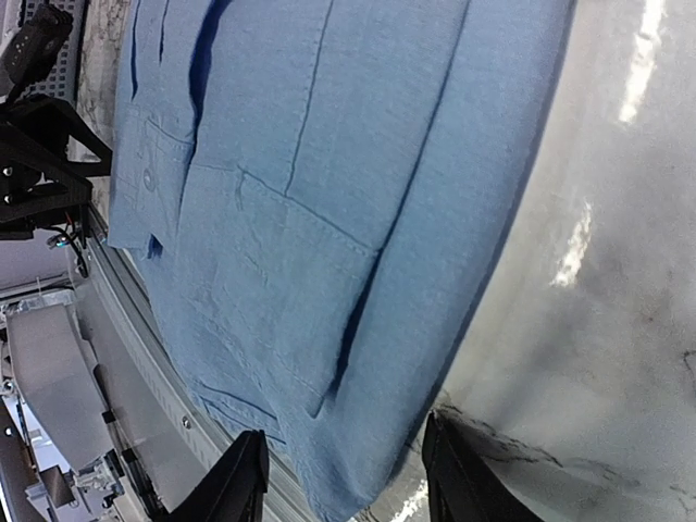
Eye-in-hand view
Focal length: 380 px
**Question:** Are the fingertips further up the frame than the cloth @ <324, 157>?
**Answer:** No.

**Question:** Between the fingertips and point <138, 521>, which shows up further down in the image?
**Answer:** In the image, point <138, 521> appears further down.

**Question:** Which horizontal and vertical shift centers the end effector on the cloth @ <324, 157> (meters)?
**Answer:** Translate 0.005 metres to the left and 0.070 metres up.

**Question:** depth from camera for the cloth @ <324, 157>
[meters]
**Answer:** Estimated at 0.091 metres.

